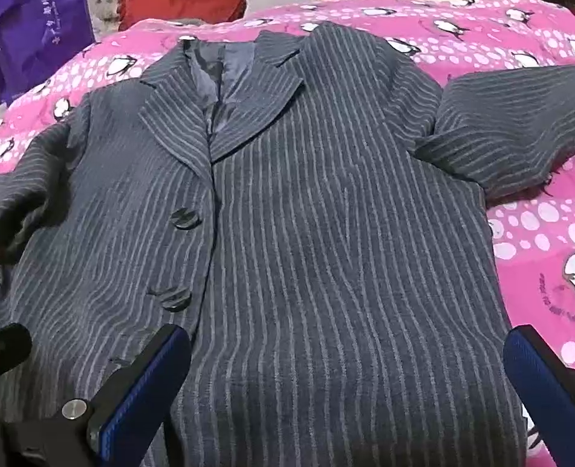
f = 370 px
### Could you estimate how far the spot at pixel (457, 82) is from the camera? Reply in plain English.
Relative to the camera, the spot at pixel (457, 82) sits at a depth of 0.324 m.

### what is distance of the spot at pixel (540, 55) to the camera
Reply in plain English.
The spot at pixel (540, 55) appears at a camera distance of 0.400 m.

### The spot at pixel (540, 55) to the spot at pixel (127, 356), how far? Reply in plain English.
The direct distance between the spot at pixel (540, 55) and the spot at pixel (127, 356) works out to 0.591 m.

### Find the depth of the spot at pixel (127, 356). Reply in plain English.
Seen from the camera, the spot at pixel (127, 356) lies at a depth of 0.186 m.

### Which object has the greater depth, the spot at pixel (228, 313) or the spot at pixel (72, 270)? Reply in plain English.
Of the spot at pixel (228, 313) and the spot at pixel (72, 270), the camera is farther from the spot at pixel (72, 270).

### Tell me if the spot at pixel (375, 321) is nearer to the camera than 0.4 m.
Yes

### Give the depth of the spot at pixel (98, 1) relative to the camera. Reply in plain English.
The range from the camera to the spot at pixel (98, 1) is 0.984 m.

